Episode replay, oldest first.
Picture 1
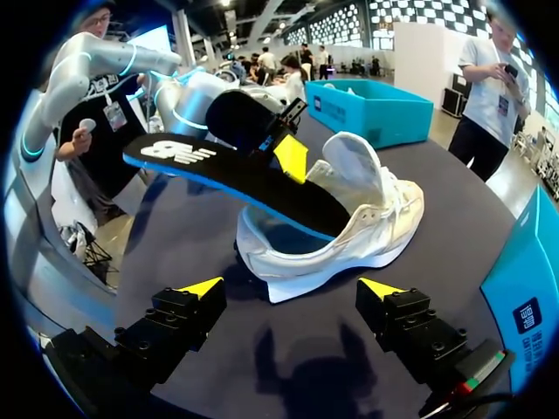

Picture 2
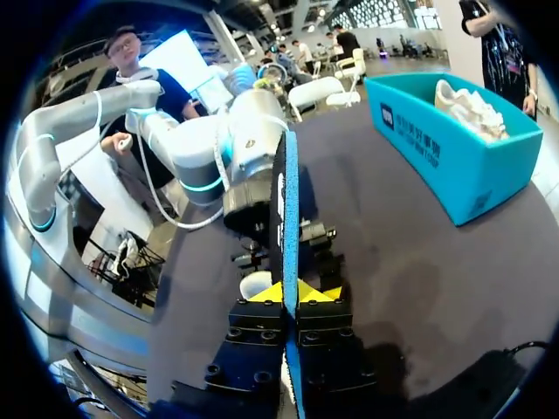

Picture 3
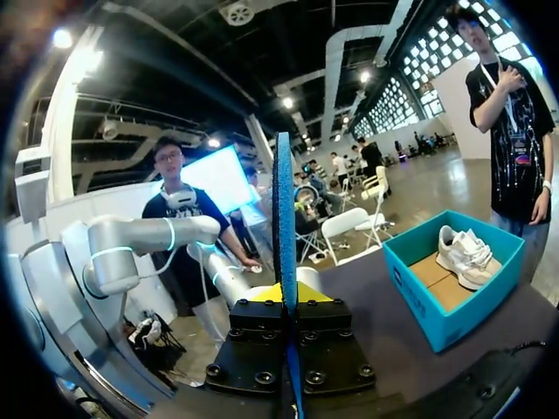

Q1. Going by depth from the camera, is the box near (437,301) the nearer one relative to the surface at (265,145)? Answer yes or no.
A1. yes

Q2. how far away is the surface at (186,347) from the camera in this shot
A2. approximately 153.1 cm

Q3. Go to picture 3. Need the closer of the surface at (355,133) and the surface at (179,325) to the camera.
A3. the surface at (179,325)

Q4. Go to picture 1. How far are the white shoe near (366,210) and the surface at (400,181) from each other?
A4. approximately 13.6 cm

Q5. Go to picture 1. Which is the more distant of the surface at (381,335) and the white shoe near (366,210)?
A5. the white shoe near (366,210)

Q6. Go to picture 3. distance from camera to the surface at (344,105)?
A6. approximately 639.3 cm

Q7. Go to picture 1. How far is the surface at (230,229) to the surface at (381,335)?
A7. approximately 28.6 cm

